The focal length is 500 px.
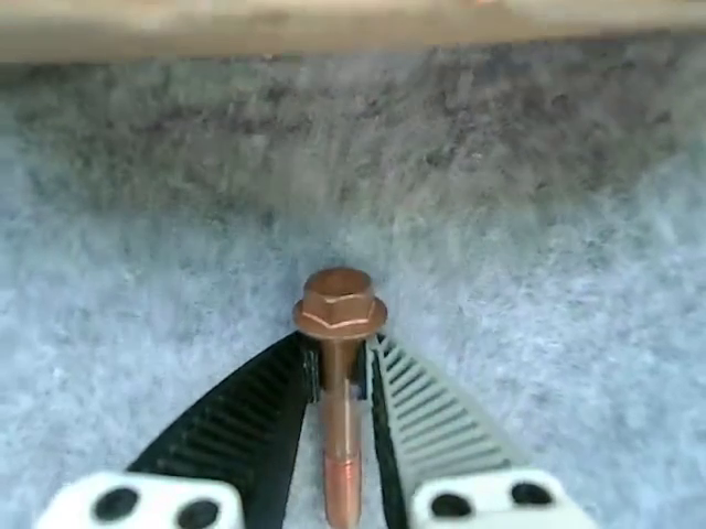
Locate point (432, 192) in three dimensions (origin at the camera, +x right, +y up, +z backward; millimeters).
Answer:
(17, 15, -104)

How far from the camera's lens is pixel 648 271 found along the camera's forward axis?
109mm

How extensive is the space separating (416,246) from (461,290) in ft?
0.049

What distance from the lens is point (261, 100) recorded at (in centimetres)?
9.9

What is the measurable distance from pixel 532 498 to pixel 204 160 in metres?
0.086

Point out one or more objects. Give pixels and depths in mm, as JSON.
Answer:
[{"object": "copper bolt", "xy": [335, 313], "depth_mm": 102}]

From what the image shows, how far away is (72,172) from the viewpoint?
0.104 m

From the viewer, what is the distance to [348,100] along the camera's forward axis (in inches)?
3.89

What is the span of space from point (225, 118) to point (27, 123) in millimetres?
41

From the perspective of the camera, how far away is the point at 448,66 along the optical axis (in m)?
0.096

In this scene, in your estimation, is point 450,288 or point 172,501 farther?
point 450,288

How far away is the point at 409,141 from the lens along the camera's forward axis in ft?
0.332

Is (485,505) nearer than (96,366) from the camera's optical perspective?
Yes

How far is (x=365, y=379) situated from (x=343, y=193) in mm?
40

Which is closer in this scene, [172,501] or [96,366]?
[172,501]

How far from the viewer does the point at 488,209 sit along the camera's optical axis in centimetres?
10.5

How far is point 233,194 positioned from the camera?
105 mm

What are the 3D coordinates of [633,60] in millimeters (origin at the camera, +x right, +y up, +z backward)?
(53, 38, -94)
